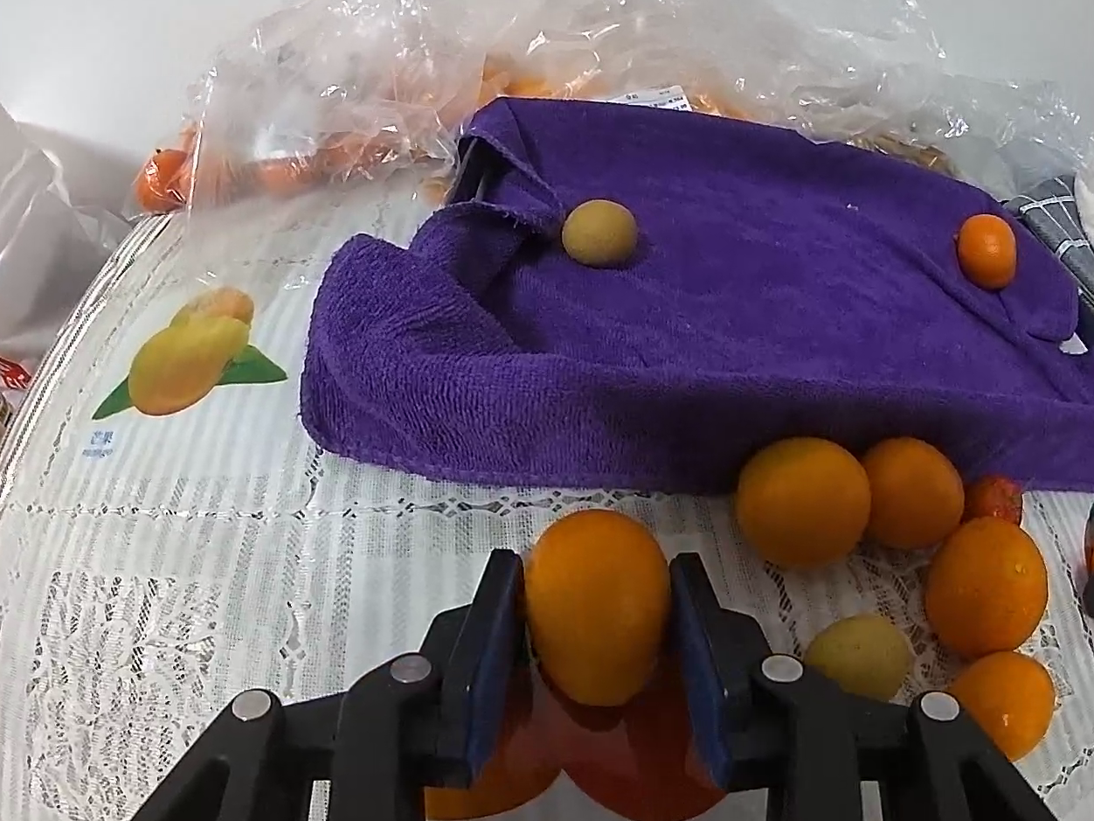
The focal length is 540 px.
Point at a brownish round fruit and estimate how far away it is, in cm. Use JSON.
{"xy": [598, 233], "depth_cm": 18.5}
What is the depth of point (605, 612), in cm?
9.6
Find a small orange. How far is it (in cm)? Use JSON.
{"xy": [986, 250], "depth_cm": 22.2}
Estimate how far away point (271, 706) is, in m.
0.060
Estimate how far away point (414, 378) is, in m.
0.115
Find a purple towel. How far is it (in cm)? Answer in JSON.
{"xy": [778, 349], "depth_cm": 18.0}
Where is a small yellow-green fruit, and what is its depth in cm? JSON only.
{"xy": [858, 654], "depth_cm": 10.1}
